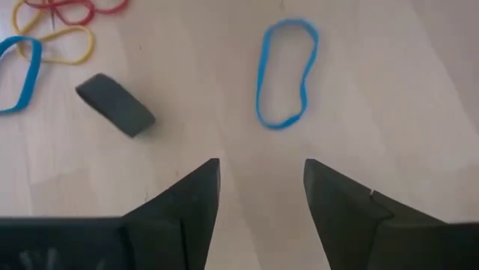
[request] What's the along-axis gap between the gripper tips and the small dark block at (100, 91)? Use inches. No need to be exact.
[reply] 2 in
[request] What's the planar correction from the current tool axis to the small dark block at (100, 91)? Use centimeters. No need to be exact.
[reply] Left by 10 cm, up by 3 cm
